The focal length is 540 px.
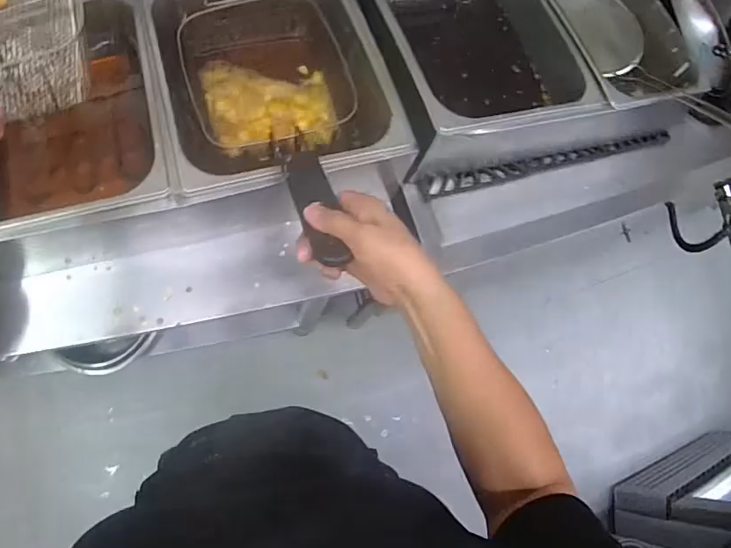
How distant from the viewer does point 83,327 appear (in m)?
0.631

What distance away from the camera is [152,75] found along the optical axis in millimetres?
558

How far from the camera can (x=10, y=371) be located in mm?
1265

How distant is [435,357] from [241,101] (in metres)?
0.420

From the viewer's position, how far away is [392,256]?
1.416 feet

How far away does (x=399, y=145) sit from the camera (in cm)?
59.3

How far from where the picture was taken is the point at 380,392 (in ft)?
4.773

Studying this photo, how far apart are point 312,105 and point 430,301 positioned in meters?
0.364

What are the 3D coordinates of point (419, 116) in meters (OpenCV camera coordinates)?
(0.068, -0.177, 0.607)

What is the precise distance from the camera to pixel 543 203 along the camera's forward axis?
803mm

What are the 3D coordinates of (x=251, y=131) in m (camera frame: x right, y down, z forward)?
(-0.138, -0.179, 0.651)

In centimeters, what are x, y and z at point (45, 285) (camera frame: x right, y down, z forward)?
(-41.7, 1.8, 62.4)

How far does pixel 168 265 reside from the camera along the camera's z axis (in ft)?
2.148

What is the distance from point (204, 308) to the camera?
2.216ft
